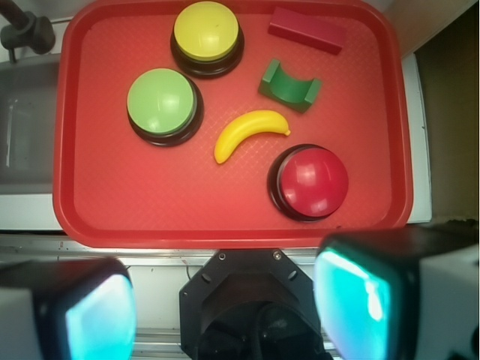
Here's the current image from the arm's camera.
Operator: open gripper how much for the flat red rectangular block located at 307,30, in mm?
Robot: I'd put it at 34 mm.
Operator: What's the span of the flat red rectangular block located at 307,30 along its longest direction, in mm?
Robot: Roughly 93 mm at its longest.
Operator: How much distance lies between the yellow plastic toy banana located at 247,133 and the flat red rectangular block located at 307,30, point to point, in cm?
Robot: The distance is about 14.8 cm.
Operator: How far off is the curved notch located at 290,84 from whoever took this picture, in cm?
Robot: Roughly 28.1 cm.
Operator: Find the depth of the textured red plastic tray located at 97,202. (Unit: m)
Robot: The textured red plastic tray located at 97,202 sits about 0.280 m away.
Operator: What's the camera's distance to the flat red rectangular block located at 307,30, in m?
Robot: About 0.285 m from the camera.
